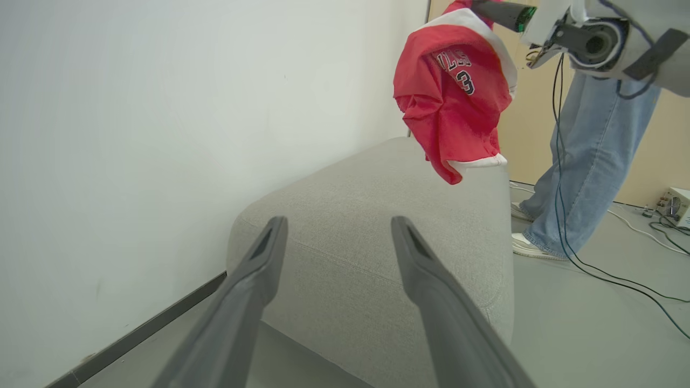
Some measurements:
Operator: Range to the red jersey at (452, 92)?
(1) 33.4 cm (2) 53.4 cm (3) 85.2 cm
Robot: (1)
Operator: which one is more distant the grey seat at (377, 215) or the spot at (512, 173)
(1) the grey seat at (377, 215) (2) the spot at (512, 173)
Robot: (2)
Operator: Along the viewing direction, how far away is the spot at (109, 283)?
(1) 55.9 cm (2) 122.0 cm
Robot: (1)
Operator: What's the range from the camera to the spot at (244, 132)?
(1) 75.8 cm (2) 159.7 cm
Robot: (1)
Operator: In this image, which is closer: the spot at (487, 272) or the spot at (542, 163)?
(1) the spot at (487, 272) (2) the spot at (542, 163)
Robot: (1)
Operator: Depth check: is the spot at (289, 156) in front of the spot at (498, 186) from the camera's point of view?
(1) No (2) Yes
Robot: (1)
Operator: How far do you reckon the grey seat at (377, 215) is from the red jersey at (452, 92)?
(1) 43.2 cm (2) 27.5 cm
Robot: (2)
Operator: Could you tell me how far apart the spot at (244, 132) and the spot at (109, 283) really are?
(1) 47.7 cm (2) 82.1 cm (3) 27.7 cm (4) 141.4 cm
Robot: (1)
